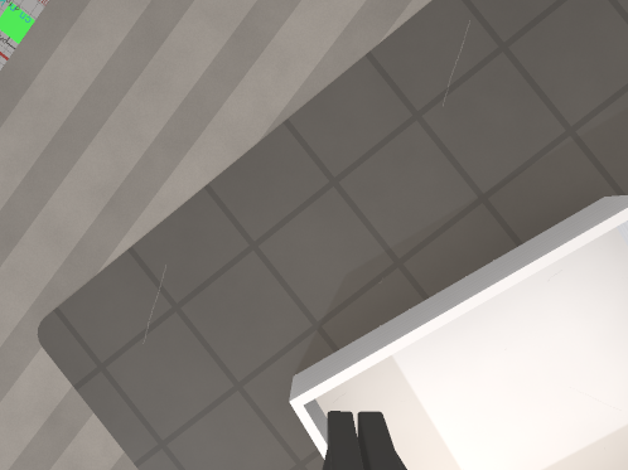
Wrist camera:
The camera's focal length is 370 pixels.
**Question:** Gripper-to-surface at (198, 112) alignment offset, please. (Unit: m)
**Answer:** left: 0.066, up: 0.100

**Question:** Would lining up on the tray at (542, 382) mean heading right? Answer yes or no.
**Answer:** yes

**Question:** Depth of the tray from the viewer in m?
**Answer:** 0.176

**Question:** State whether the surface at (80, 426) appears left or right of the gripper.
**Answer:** left

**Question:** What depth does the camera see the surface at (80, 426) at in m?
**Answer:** 0.193

